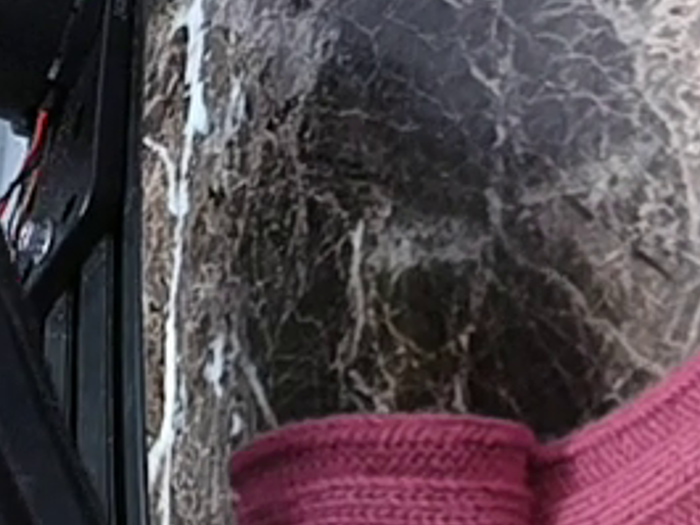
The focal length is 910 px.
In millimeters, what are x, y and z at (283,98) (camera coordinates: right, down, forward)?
(-14, -34, 185)

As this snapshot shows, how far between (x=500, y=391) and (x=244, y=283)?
0.250 ft

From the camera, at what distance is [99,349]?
231 millimetres

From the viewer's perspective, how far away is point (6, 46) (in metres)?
0.282

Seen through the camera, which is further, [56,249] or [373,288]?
[56,249]

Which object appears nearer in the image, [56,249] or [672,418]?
[672,418]

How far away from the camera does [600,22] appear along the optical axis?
116mm

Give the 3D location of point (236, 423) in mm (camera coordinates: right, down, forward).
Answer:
(-21, 30, 164)

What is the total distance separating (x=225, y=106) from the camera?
209 millimetres

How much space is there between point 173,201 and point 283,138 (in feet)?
0.165

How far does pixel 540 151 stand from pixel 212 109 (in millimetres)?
113

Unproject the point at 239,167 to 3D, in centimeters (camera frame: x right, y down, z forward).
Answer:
(-2.4, -2.0, 19.3)

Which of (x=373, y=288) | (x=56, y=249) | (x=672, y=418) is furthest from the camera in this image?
(x=56, y=249)

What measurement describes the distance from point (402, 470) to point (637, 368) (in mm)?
29

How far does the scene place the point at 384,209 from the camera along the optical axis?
0.475 feet

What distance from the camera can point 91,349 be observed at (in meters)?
0.236

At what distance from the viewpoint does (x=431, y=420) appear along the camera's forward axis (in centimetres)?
9.8

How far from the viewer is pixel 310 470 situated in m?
0.100

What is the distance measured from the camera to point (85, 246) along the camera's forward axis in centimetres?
25.3

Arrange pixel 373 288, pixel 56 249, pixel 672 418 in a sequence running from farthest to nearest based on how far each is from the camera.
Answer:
1. pixel 56 249
2. pixel 373 288
3. pixel 672 418

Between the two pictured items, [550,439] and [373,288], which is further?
[373,288]

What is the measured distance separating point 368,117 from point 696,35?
6.6 cm

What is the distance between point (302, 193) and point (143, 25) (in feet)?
0.476
